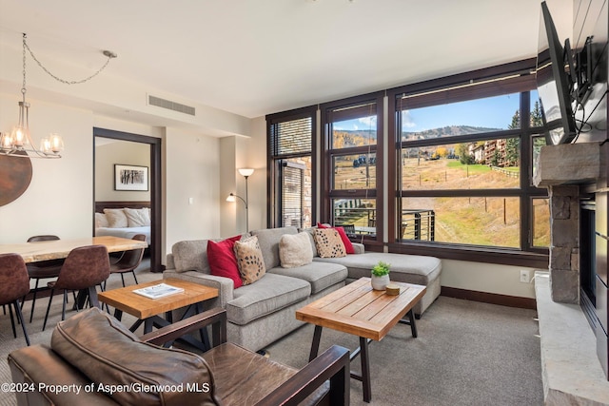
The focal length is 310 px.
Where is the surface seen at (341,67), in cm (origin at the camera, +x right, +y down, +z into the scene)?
(43, -159, 366)

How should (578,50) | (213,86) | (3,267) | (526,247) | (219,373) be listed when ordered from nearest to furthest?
(219,373), (578,50), (3,267), (526,247), (213,86)

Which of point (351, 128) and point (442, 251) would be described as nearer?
point (442, 251)

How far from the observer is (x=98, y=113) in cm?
423

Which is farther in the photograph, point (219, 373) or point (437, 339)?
point (437, 339)

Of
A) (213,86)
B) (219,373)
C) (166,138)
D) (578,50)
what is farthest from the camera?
(166,138)

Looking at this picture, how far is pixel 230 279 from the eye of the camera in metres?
2.50

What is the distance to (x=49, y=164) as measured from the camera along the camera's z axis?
3.83m

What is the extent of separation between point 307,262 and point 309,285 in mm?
626

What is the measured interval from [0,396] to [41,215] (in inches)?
102

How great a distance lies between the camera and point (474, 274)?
3.67 m

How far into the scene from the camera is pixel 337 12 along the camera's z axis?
2.60m

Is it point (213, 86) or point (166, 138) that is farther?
point (166, 138)

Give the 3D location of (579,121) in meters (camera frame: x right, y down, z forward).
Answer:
(1.56, -0.46, 1.76)

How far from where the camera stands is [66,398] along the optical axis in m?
0.73

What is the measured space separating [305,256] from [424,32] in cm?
251

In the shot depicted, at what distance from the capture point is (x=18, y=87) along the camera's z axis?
3.26 meters

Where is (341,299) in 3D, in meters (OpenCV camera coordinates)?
(0.27, 0.71, 2.29)

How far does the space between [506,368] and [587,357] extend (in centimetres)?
88

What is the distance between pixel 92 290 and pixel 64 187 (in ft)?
5.80

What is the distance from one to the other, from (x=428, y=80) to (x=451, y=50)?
0.75 meters

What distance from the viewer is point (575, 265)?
85.0 inches

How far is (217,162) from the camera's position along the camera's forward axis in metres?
5.89
